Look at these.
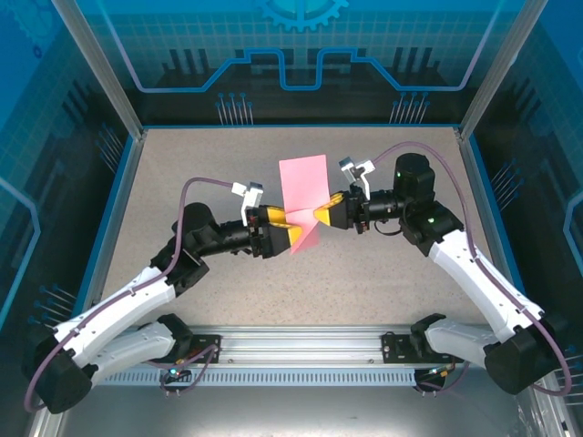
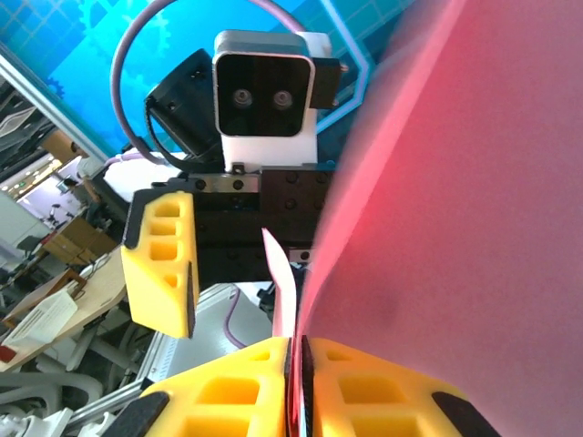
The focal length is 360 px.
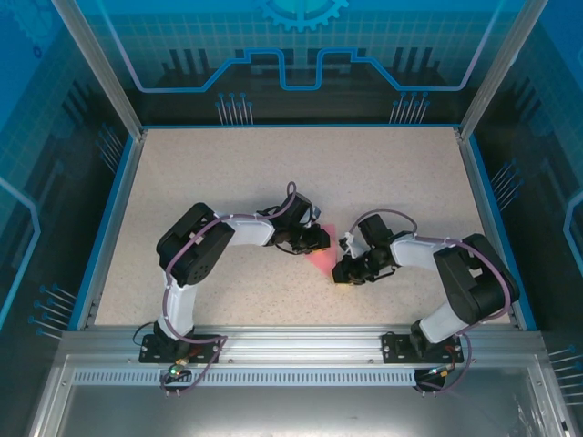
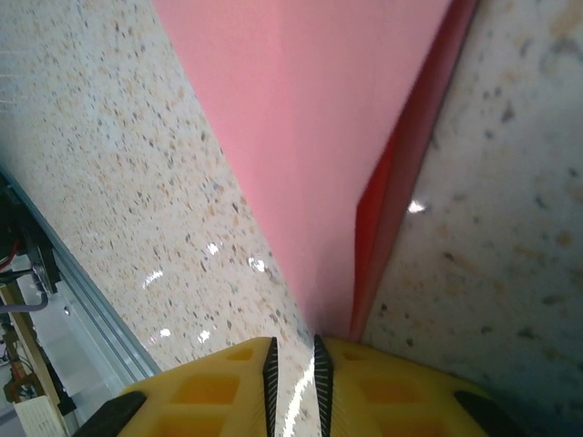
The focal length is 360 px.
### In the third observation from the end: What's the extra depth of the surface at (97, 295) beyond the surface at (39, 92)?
Close to 36.2 in.

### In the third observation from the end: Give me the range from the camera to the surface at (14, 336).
I'd say 65.9 in.

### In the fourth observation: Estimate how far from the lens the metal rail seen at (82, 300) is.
The metal rail seen at (82, 300) sits about 12.3 in away.

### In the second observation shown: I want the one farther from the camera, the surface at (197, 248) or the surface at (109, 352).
I'd go with the surface at (109, 352).

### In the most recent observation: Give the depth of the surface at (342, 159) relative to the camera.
It's 2.7 in away.

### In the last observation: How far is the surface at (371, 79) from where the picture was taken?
Around 2.4 in.

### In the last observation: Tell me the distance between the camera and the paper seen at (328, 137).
It's 2.8 in away.

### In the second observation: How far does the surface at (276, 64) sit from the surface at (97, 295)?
I'd say 69.9 in.

